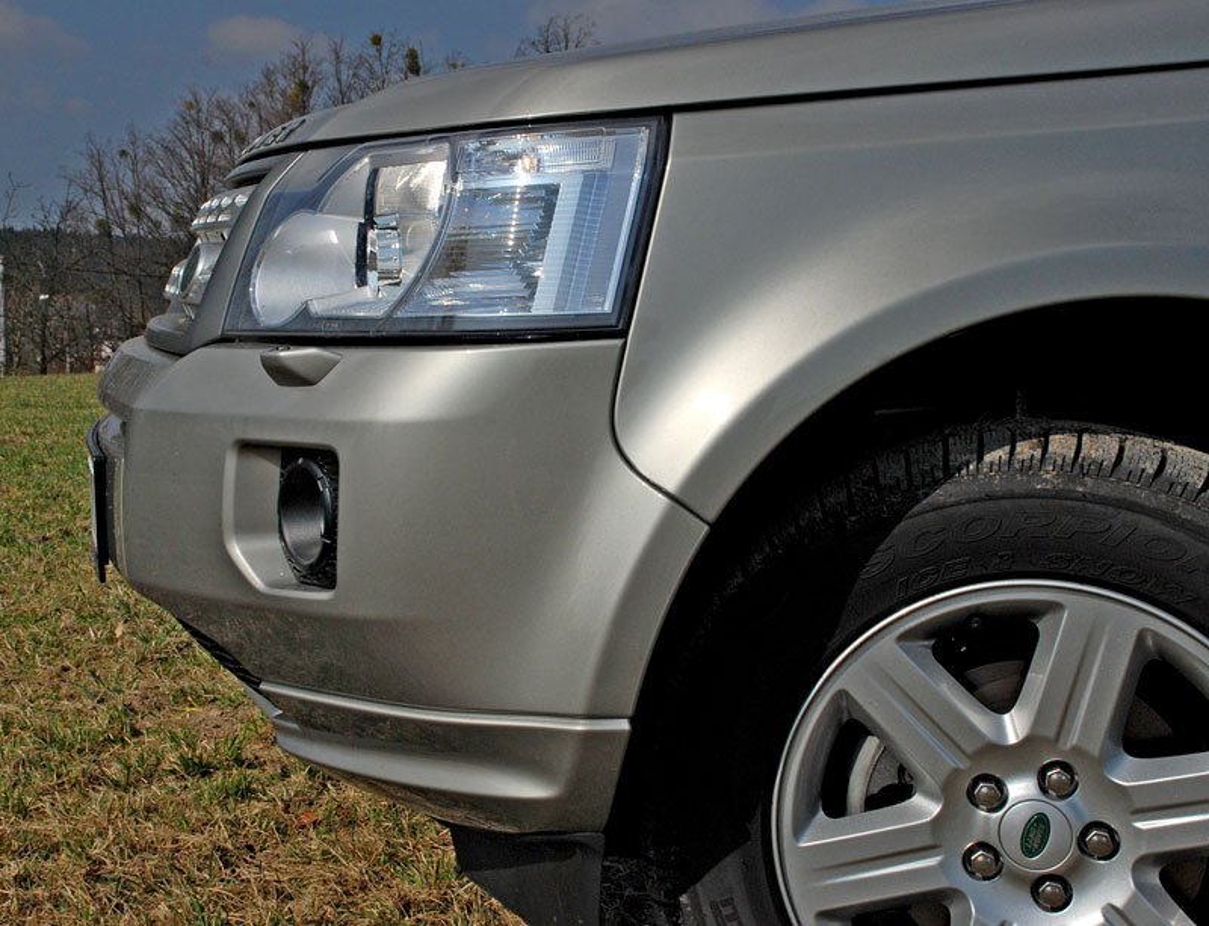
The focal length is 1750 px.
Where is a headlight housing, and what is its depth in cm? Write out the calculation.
Pixel: (452, 236)
Edges: (241, 272), (646, 200)
Apparent size = √((646 - 241)² + (272 - 200)²) = 411 px
Actual size ≈ 38.5 cm
Depth = focal length · actual size / apparent size = 1750 · 38.5 / 411 = 163.9 cm
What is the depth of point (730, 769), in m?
1.652
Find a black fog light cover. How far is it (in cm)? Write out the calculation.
Pixel: (309, 514)
Edges: (306, 450), (313, 585)
Apparent size = √((313 - 306)² + (585 - 450)²) = 135 px
Actual size ≈ 12.8 cm
Depth = focal length · actual size / apparent size = 1750 · 12.8 / 135 = 165.9 cm
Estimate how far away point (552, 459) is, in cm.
157.6
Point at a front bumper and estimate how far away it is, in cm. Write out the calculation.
Pixel: (425, 562)
Edges: (103, 390), (638, 685)
Apparent size = √((638 - 103)² + (685 - 390)²) = 611 px
Actual size ≈ 56.1 cm
Depth = focal length · actual size / apparent size = 1750 · 56.1 / 611 = 160.7 cm
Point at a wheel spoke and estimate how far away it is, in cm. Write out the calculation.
Pixel: (868, 860)
Edges: (788, 876), (939, 845)
Apparent size = √((939 - 788)² + (876 - 845)²) = 154 px
Actual size ≈ 14.4 cm
Depth = focal length · actual size / apparent size = 1750 · 14.4 / 154 = 163.6 cm
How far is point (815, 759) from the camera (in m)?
1.636
